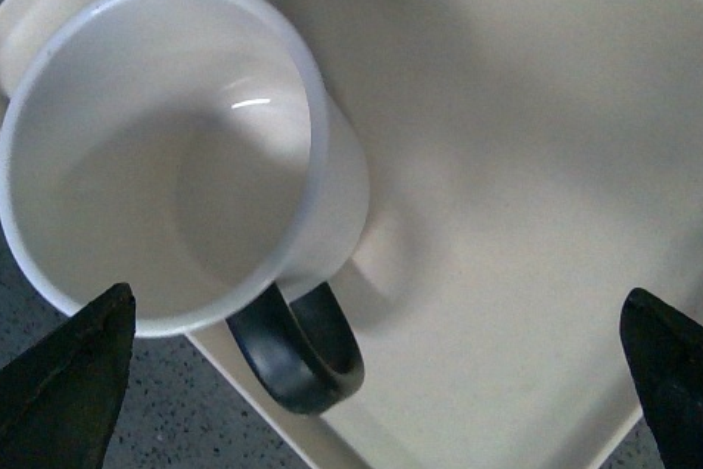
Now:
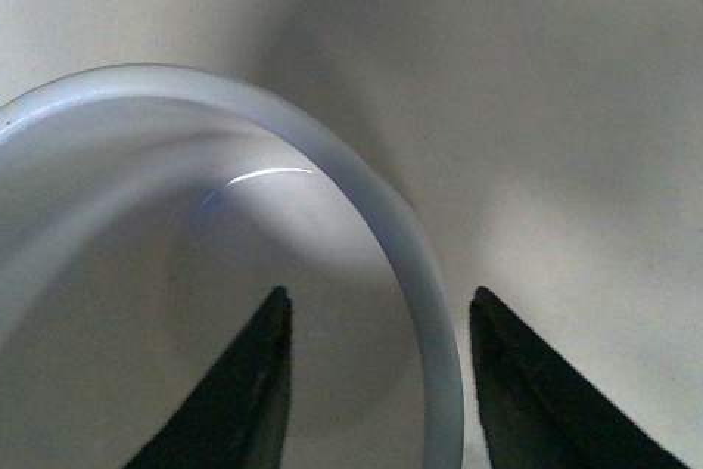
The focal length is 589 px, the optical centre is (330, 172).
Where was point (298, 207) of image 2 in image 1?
[275, 132]
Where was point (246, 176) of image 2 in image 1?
[240, 111]
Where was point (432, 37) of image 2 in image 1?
[376, 18]
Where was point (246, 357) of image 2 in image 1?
on the gripper
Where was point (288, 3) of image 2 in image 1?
out of view
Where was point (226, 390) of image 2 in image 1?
on the gripper
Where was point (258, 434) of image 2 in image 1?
on the gripper
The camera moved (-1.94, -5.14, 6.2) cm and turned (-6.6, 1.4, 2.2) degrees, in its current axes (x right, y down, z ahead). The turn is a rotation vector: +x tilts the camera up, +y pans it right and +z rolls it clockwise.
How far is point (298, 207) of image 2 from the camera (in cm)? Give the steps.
In image 1: (275, 132)
Lens distortion: small
Without the rotation = (275, 132) rotated by (6.6, -1.4, -2.2) degrees = (257, 65)
Shift in y = 65 - 207 = -142 px
Pixels from centre = 65 - 172 = -107 px
Depth = (focal length · move down - pixels from centre · move ahead) / shift = (589 · (-5.14) - (-107) · 6.2) / (-142) = (-3027.46 - (-663.4)) / (-142) = -2364.06 / (-142) = 16.6 cm
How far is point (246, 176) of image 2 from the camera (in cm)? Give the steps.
In image 1: (240, 111)
Lens distortion: small
Without the rotation = (240, 111) rotated by (6.6, -1.4, -2.2) degrees = (220, 45)
Shift in y = 45 - 176 = -131 px
Pixels from centre = 45 - 172 = -127 px
Depth = (focal length · move down - pixels from centre · move ahead) / shift = (589 · (-5.14) - (-127) · 6.2) / (-131) = (-3027.46 - (-787.4)) / (-131) = -2240.06 / (-131) = 17.1 cm
